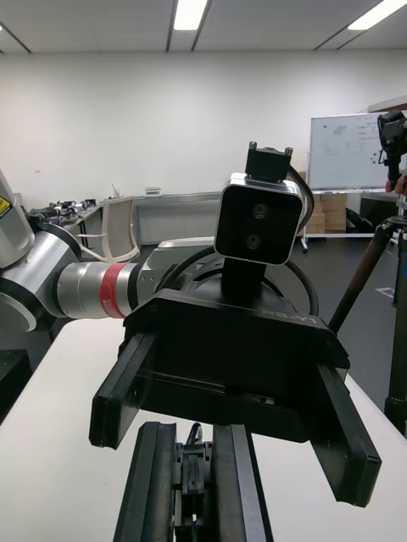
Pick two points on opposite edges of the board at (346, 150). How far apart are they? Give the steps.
Real span ≈ 93.5 cm
Opposite edges: (346, 116), (347, 188)
Apparent span = sqrt((347 - 346)^2 + (188 - 116)^2) = 72 px
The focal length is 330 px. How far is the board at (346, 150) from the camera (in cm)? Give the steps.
Depth = focal length * real span / apparent span = 330 * 93.5 / 72 = 428.5 cm
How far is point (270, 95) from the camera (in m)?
4.985
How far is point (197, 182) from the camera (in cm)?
520.7
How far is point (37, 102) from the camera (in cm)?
476.1
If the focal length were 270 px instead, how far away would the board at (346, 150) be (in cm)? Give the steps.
Depth = focal length * real span / apparent span = 270 * 93.5 / 72 = 350.6 cm
